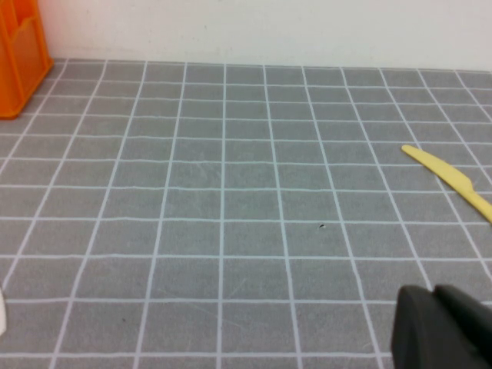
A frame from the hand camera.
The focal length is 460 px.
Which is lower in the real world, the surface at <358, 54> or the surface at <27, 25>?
surface at <358, 54>

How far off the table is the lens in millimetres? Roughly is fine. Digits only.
256

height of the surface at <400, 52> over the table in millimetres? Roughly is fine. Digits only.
20

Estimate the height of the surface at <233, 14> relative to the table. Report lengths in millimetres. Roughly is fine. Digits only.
61

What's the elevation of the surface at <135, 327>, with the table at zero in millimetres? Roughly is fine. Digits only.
0

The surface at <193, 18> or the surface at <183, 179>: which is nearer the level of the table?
surface at <183, 179>

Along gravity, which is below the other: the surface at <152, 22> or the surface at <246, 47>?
surface at <246, 47>

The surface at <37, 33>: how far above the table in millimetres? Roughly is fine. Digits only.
52

